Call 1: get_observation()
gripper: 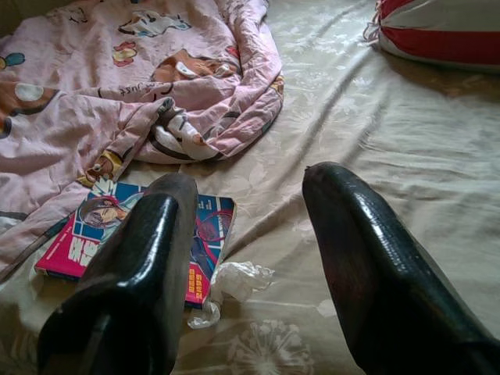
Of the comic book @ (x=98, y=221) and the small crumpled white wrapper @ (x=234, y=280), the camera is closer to the small crumpled white wrapper.
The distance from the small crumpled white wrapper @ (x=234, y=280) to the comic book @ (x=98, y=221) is 20.6 cm.
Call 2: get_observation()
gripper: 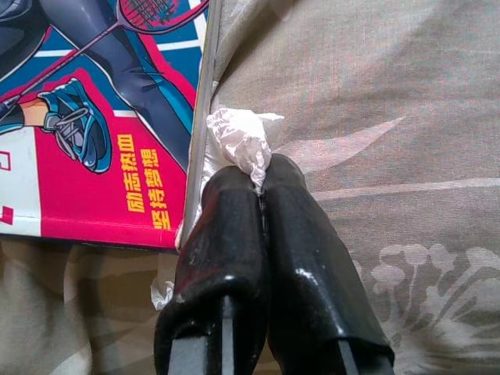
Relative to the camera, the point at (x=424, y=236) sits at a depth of 10.3 cm.
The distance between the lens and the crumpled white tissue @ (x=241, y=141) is 10.5 cm.
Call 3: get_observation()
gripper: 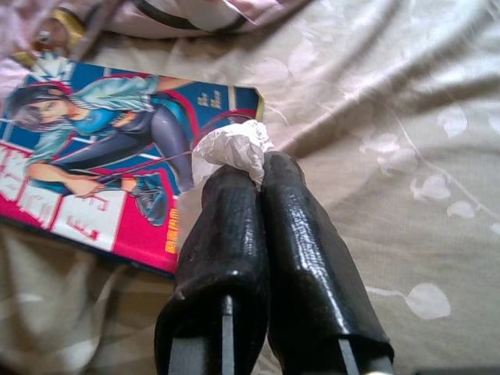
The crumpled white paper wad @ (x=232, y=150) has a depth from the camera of 8.7 cm.
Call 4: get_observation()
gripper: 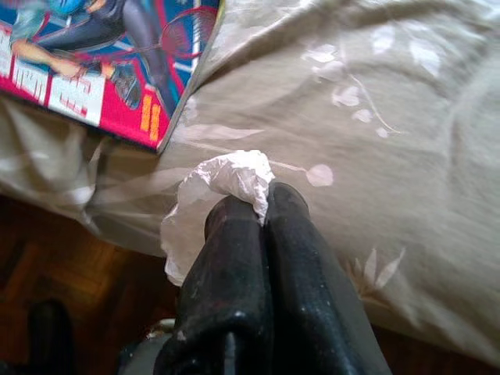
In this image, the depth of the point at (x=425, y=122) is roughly 28.2 cm.
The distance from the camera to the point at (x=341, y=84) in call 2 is 11.1 cm.
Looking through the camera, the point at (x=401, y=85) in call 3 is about 26.3 cm away.
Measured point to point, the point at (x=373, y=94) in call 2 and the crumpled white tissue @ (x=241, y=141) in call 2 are 5.0 cm apart.
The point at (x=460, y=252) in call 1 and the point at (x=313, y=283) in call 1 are 20.2 cm apart.
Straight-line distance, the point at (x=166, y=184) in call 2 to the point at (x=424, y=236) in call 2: 8.9 cm.
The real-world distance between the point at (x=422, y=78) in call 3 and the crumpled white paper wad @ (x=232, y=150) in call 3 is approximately 25.3 cm.
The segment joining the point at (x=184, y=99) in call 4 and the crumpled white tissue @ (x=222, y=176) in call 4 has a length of 18.6 cm.
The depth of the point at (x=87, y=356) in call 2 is 12.8 cm.
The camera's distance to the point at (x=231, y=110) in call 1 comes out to 55.5 cm.
